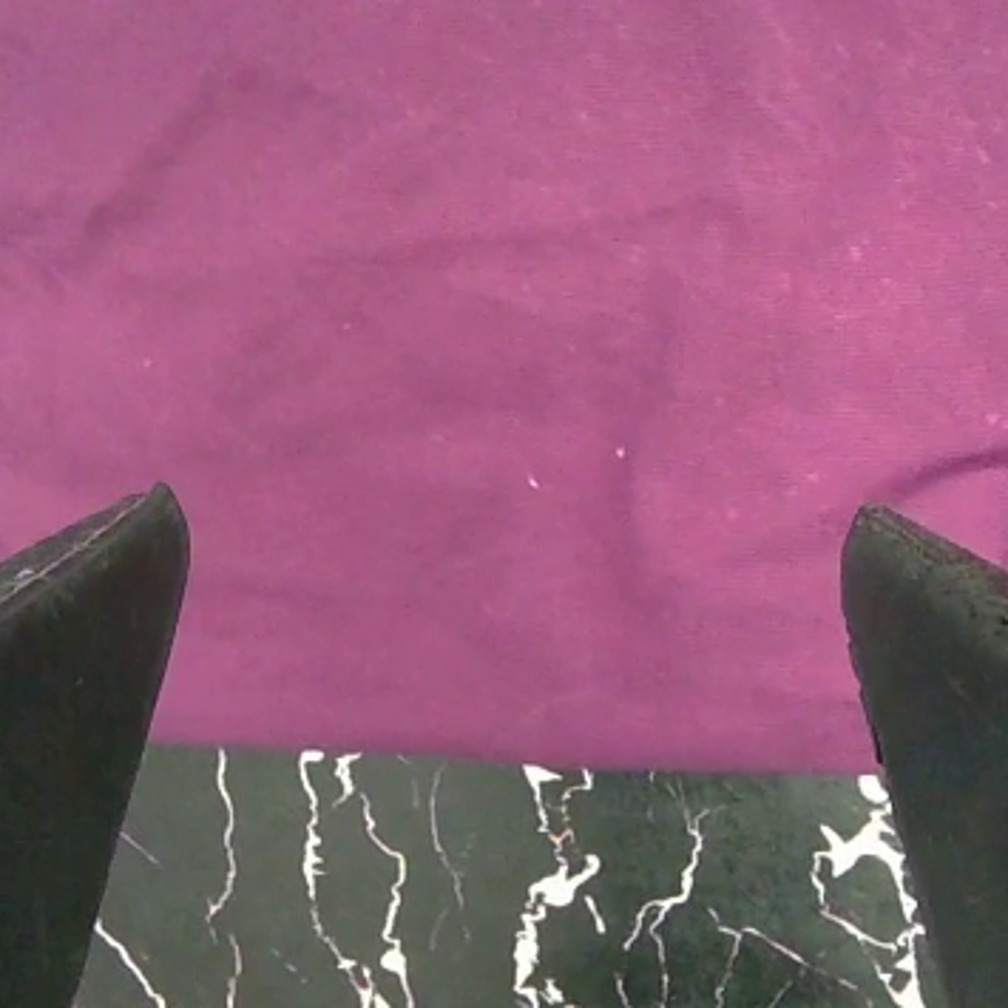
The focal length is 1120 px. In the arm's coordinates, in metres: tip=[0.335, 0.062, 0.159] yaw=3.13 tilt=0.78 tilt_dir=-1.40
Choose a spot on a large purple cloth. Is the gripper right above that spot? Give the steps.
Large purple cloth: at (555, 149)
Going straight down, the gripper lands at: (611, 402)
Offset right in the picture ≈ -0.015 m
Offset up in the picture ≈ 0.065 m
Picture right, in the arm's axes = (cos(yaw), sin(yaw)) = (cos(3.13), sin(3.13)) = (-1.000, 0.012)
Picture up, in the arm's axes = (-sin(yaw), cos(yaw)) = (-0.012, -1.000)
Move = offset right * picture right + offset up * picture up = -0.015 * (-1.000, 0.012) + 0.065 * (-0.012, -1.000) = (0.014, -0.065) m
New position = tip + move = (0.335, 0.062) + (0.014, -0.065) = (0.349, -0.003) m
Length of the move = sqrt(0.014^2 + (-0.065)^2) = 0.066 m
Lined up (within 0.02 m)? 0.066 >= 0.02, so no
